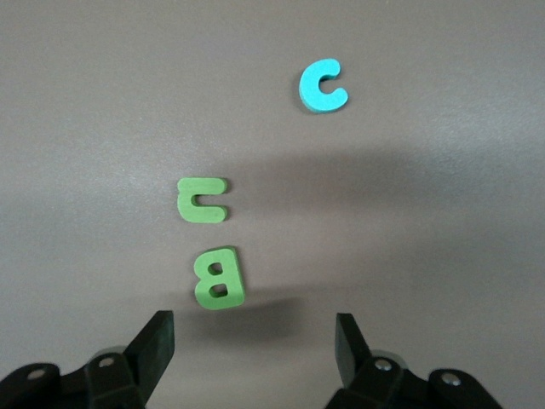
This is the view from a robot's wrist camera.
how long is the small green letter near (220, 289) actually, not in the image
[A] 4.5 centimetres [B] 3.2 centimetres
[B]
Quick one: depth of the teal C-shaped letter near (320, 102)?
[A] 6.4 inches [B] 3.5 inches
[A]
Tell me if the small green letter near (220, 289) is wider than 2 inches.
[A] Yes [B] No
[B]
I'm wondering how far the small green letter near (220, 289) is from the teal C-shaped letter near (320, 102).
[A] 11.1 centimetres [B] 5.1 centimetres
[A]
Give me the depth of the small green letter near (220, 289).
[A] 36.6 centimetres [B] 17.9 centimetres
[B]
